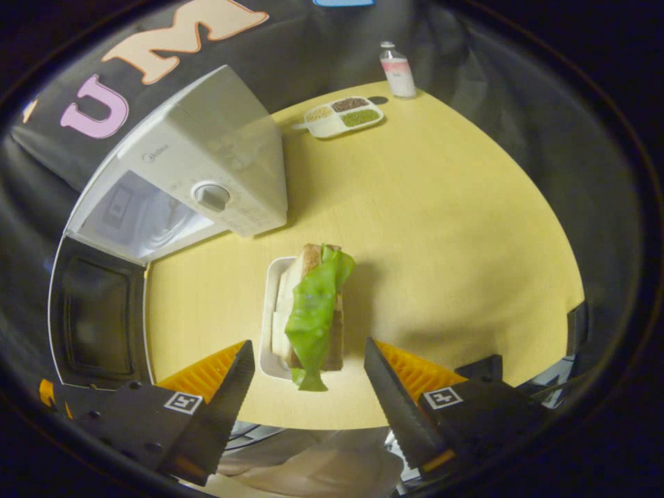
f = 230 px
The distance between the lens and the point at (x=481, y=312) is 207mm.
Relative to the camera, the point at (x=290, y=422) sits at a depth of 207mm.
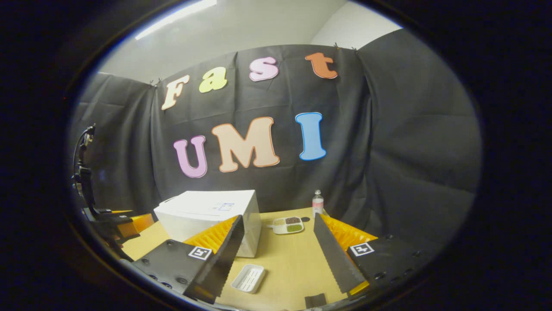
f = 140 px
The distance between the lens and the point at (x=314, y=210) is 677mm.
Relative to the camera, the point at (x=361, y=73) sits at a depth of 661mm.
